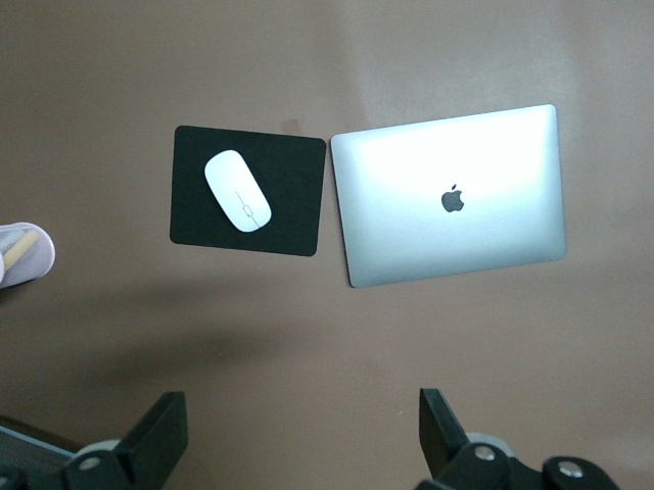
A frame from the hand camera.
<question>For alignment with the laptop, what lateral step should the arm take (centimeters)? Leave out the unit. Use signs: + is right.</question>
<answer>17.0</answer>
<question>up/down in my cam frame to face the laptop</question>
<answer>up</answer>
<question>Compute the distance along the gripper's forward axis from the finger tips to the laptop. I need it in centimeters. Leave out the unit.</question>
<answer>38.5</answer>
